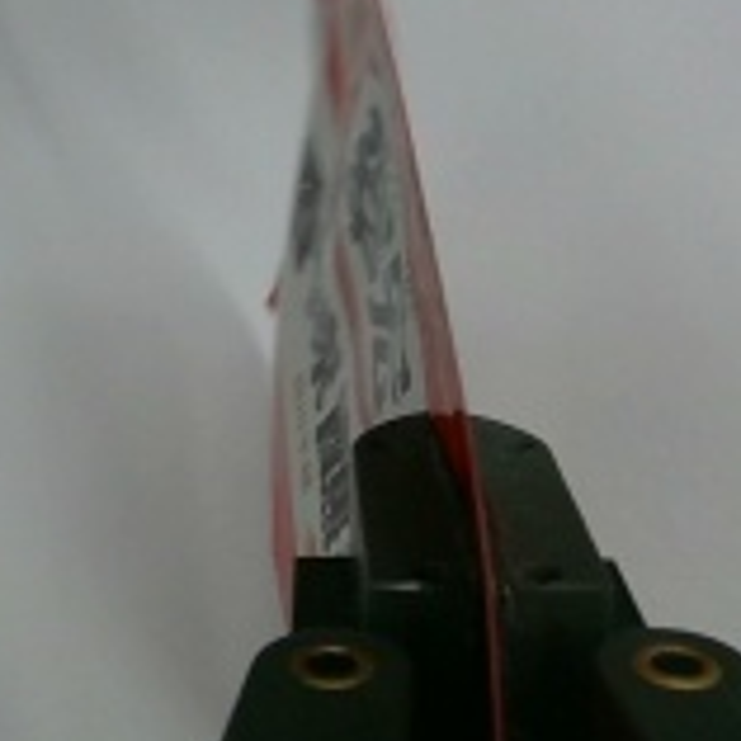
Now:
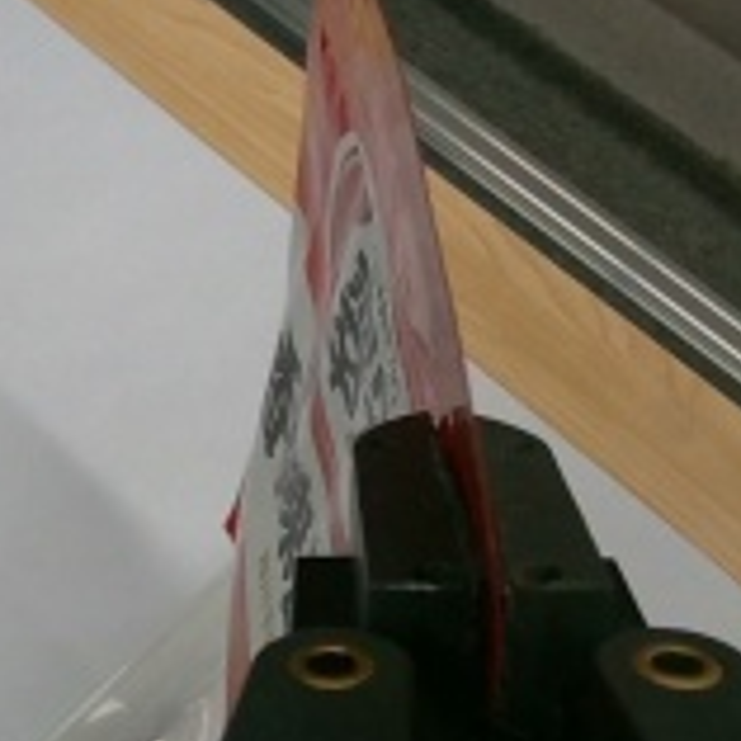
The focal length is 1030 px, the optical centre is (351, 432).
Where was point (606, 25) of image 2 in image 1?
out of view
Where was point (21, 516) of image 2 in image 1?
out of view
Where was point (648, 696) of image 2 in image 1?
on the gripper
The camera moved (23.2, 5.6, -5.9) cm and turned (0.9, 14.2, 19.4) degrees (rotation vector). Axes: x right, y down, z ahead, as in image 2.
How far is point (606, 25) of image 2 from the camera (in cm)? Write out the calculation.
In image 1: out of view, so can't triangulate
Estimated depth ~ 150.9 cm
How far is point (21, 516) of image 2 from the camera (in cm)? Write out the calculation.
In image 1: out of view, so can't triangulate
Estimated depth ~ 37.3 cm
